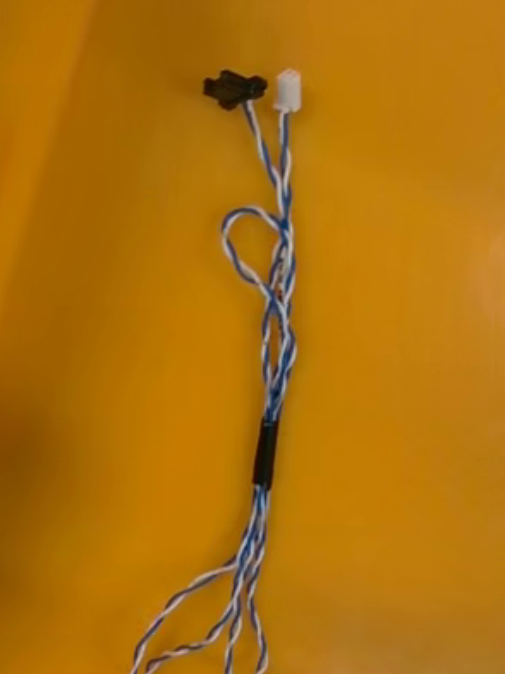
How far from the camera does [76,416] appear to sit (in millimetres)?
190

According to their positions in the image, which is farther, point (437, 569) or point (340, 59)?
point (437, 569)

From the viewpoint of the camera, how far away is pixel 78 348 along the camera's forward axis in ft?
0.612

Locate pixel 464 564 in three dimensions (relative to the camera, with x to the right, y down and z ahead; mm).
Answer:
(64, 69, 200)

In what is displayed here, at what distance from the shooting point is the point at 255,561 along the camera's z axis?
0.639 ft

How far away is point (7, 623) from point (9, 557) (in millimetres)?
23

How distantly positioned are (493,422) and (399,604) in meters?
0.063

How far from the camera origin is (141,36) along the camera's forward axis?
0.570ft

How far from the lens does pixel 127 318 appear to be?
18.5 centimetres

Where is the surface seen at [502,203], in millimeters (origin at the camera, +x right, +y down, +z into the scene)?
(65, -34, 183)

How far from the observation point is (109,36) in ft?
0.569

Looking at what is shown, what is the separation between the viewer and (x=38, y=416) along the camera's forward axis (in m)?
0.190

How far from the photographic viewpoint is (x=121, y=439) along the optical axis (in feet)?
0.626

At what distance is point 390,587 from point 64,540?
0.327 ft

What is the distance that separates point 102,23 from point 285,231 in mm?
67

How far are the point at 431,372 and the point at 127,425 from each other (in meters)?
0.087

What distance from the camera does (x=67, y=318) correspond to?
0.185 meters

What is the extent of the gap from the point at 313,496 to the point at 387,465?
2.3cm

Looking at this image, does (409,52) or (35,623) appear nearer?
(409,52)

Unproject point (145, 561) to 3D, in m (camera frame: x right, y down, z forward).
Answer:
(-0.032, 0.067, 0.197)
